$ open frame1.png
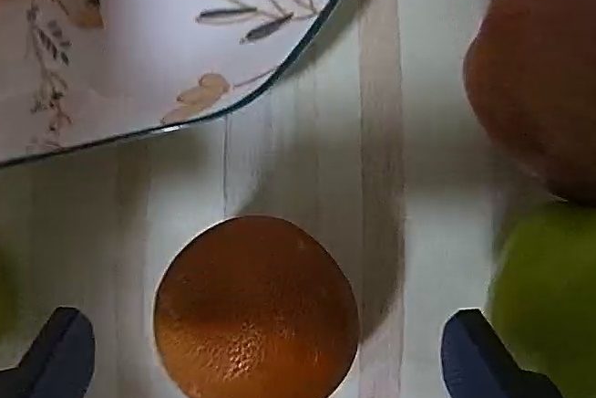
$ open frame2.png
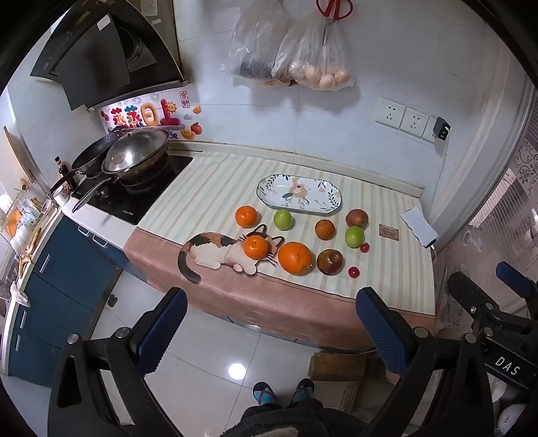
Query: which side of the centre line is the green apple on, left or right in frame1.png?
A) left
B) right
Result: B
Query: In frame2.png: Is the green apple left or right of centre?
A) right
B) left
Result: A
